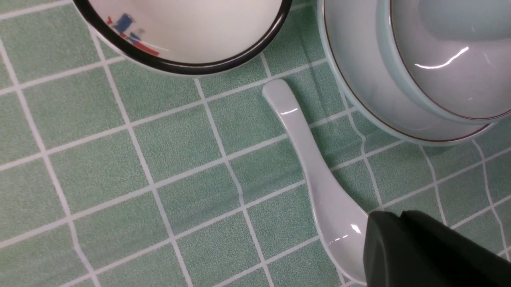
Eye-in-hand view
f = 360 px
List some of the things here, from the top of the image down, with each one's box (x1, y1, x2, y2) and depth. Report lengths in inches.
green checkered tablecloth: [0, 0, 511, 287]; 8.6 in
white bowl black rim: [73, 0, 292, 76]; 6.6 in
white saucer: [318, 0, 493, 146]; 9.4 in
white ceramic spoon: [262, 79, 368, 285]; 9.7 in

